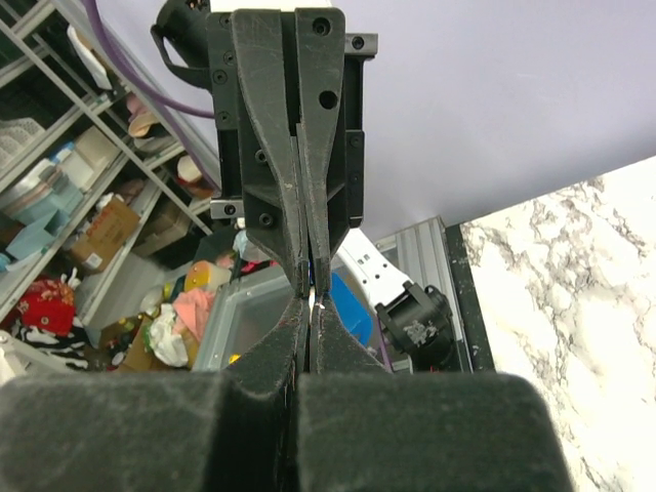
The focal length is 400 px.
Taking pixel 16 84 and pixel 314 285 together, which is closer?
pixel 314 285

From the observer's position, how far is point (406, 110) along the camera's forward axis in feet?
2.108

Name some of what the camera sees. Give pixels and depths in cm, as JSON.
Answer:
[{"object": "key", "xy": [312, 297], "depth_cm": 13.7}]

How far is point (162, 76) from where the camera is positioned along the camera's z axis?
2.048ft

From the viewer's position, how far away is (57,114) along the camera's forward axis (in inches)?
90.89

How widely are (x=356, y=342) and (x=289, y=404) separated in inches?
1.40

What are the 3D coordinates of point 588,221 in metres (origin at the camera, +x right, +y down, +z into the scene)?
(0.399, -0.041, 0.616)

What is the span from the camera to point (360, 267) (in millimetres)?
534

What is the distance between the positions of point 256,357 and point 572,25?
657mm

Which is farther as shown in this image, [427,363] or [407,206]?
[407,206]

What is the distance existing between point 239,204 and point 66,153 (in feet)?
7.767

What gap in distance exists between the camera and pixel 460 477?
0.094 feet

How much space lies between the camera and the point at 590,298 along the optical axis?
1.770ft

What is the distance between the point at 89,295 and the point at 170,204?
0.903 metres

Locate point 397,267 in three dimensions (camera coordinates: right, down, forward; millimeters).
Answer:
(127, 36, 771)

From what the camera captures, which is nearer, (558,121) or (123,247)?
(558,121)

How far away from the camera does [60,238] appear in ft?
6.229

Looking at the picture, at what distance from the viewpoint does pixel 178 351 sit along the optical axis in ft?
6.289
